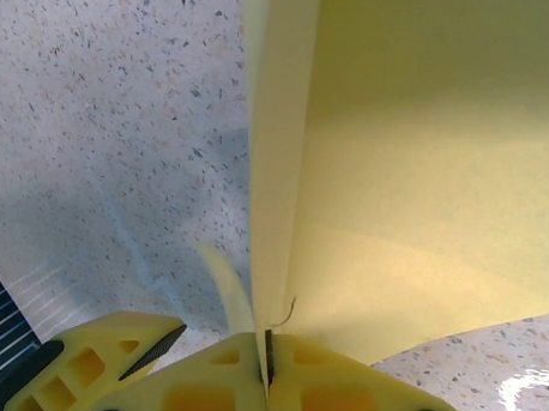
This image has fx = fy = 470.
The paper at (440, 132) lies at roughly 11.3 cm from the camera.
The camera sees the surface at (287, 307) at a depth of 17.7 cm.
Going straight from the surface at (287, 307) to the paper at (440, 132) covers 9.2 cm.
